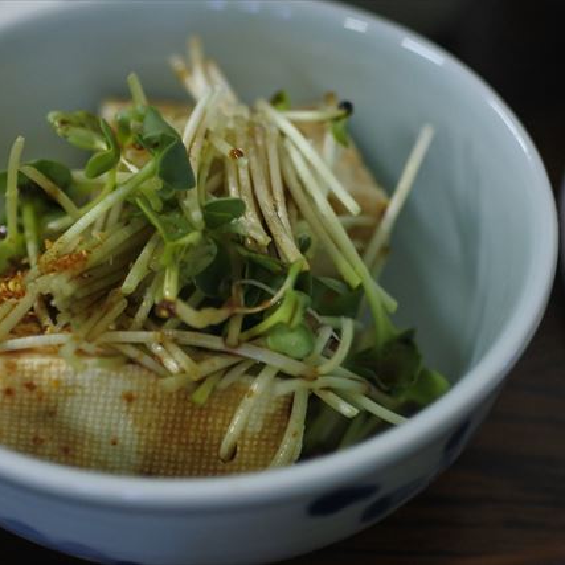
The white stem of sprout at [398, 195]: how wide (inches)? Number only.
0.1
How far is the block of tofu at [103, 413] from me, looking through this camera (inches)? Number only.
8.8
Out of the white stem of sprout at [398, 195] and the green sprout leaf at [167, 151], which is closer in?
green sprout leaf
Let me check the distance from the white stem of sprout at [398, 195] to the green sprout leaf at [167, 151]. In inches, please. Number only.
2.2
